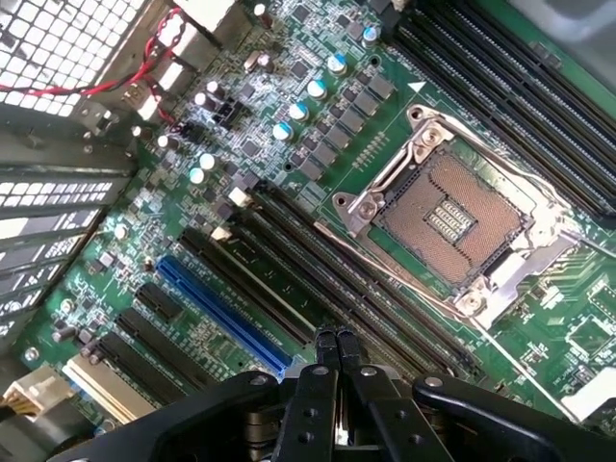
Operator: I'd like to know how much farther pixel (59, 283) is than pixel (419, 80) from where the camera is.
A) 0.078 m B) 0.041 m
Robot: B
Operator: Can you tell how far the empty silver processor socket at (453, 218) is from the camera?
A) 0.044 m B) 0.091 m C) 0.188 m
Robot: C
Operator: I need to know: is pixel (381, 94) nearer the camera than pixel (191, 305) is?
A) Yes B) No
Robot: A
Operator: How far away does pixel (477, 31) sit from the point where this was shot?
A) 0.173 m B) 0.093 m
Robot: A
